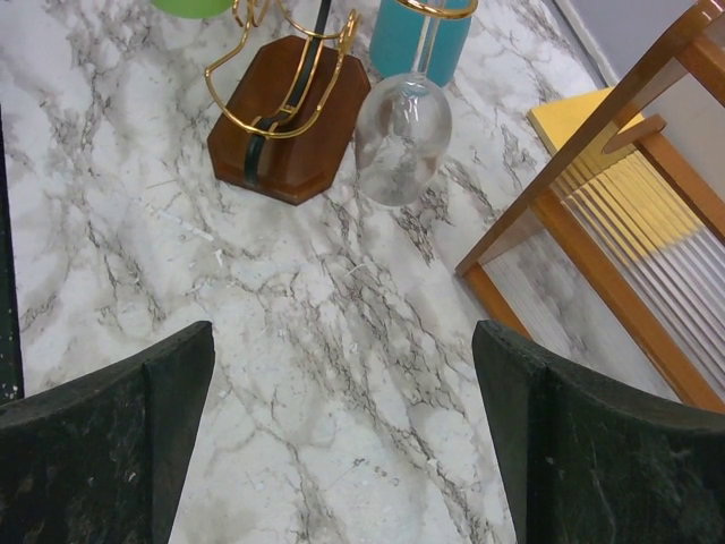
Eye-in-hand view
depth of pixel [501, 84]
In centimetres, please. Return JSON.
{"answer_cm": 57.1}
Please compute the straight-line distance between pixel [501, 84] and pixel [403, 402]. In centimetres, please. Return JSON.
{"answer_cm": 42.1}
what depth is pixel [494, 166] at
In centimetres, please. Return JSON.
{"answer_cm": 52.2}
